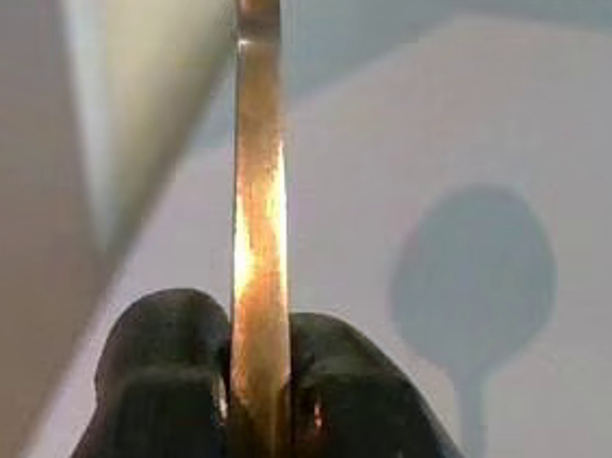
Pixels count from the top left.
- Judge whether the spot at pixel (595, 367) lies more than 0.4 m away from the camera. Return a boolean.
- False
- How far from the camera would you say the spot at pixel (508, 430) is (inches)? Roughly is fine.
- 8 in
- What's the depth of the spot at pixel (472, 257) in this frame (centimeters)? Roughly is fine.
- 24 cm
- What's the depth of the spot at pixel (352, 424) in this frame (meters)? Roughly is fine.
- 0.07 m
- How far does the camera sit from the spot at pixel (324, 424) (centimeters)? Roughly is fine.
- 7 cm
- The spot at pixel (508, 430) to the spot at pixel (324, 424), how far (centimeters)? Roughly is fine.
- 13 cm
